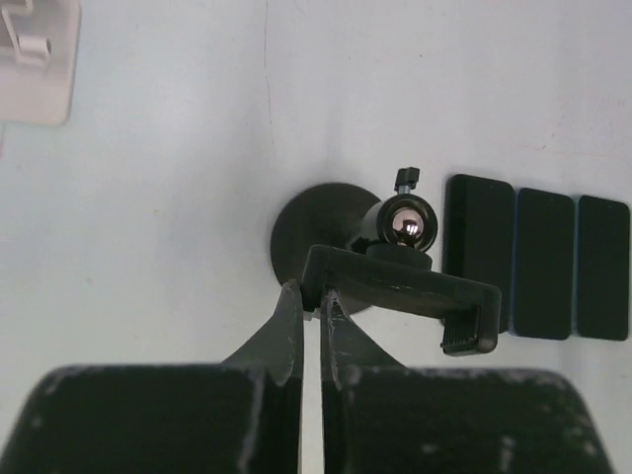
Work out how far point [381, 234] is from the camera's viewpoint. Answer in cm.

16.5 cm

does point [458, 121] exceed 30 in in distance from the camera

No

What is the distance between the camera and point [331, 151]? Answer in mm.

351 mm

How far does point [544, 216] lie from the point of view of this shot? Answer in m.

0.386 m

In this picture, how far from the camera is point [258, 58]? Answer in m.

0.347 m

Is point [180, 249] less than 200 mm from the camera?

No

